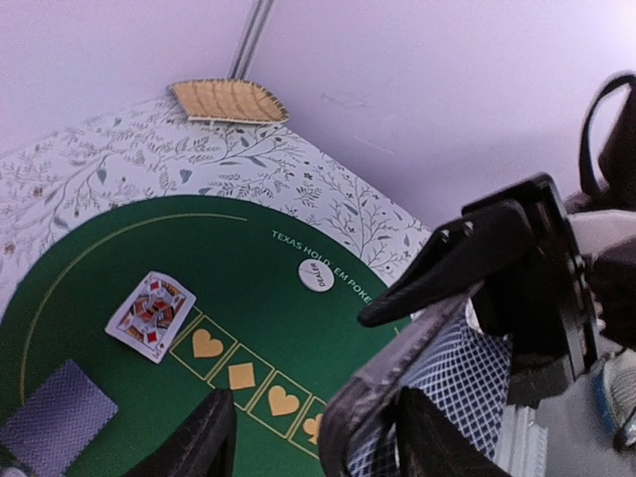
Can I get the width of the white disc at (316, 276)?
approx. 47 mm

What's the z-distance of the face-up card at (151, 315) from the camera?
approx. 293 mm

Depth of the white disc at (316, 276) from the viewer?
approx. 415 mm

